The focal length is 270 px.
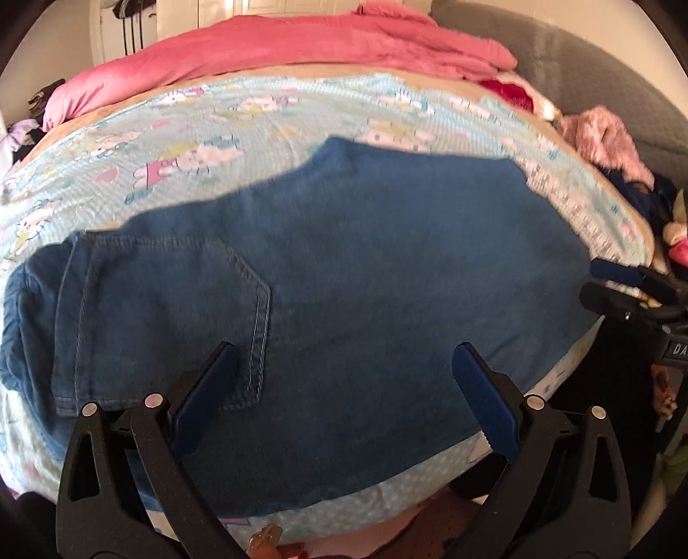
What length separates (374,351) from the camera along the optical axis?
0.120m

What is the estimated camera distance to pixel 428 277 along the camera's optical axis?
15.0cm

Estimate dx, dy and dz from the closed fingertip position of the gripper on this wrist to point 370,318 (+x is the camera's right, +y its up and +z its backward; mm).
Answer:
(14, 13, 0)

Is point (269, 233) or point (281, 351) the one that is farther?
point (269, 233)

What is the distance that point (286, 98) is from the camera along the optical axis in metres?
0.323

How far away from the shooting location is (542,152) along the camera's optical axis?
386mm

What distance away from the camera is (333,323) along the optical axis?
12.5 centimetres

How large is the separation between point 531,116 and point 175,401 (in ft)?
3.908

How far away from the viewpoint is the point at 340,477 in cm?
8.5

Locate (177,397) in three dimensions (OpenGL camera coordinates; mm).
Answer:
(-52, -39, -64)

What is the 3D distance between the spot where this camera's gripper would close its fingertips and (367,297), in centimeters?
2.7

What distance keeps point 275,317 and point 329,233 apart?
0.063 meters

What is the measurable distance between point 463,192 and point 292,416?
8.39 inches

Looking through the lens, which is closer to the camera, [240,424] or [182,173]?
[240,424]

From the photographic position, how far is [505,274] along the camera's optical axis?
0.159 m

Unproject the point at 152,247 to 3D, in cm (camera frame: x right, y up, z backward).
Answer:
(-11.1, 1.6, -12.4)

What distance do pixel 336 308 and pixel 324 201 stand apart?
0.081 m

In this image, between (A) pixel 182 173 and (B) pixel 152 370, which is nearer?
(B) pixel 152 370

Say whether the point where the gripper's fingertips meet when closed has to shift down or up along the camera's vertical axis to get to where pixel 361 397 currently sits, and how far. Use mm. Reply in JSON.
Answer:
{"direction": "down", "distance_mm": 19}

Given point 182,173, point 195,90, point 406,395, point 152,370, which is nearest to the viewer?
point 152,370

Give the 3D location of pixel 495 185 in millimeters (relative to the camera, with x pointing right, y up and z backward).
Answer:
(153, 89, -224)

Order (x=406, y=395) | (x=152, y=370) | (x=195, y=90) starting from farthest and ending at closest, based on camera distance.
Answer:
1. (x=195, y=90)
2. (x=406, y=395)
3. (x=152, y=370)

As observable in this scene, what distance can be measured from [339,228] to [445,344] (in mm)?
93

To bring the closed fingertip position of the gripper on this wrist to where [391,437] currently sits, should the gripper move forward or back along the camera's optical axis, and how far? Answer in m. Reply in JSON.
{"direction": "back", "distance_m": 0.033}

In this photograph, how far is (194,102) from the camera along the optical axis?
315mm

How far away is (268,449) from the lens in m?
0.086
